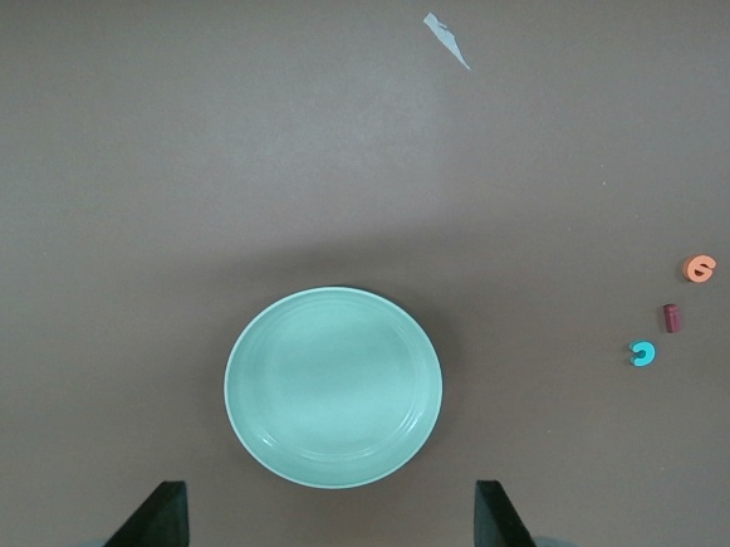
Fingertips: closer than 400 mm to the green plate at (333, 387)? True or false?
true
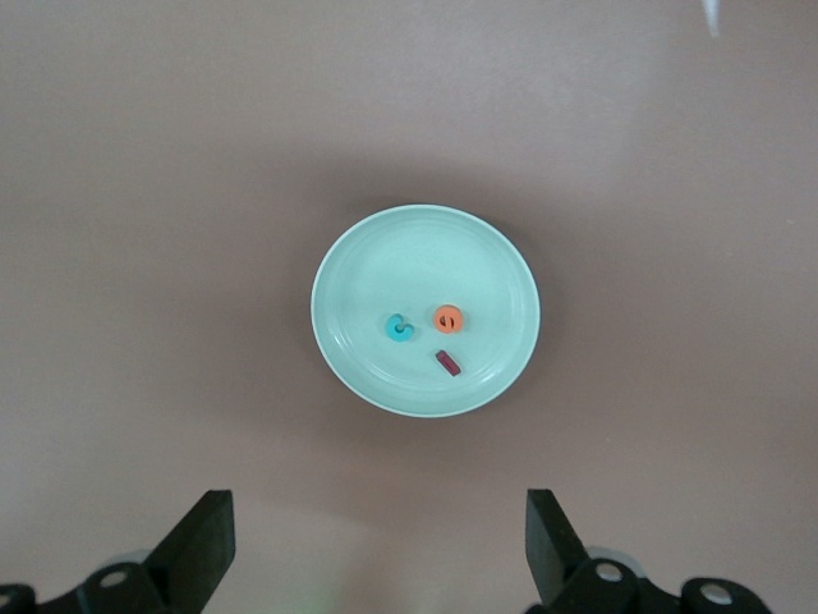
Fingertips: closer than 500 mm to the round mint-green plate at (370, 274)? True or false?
true
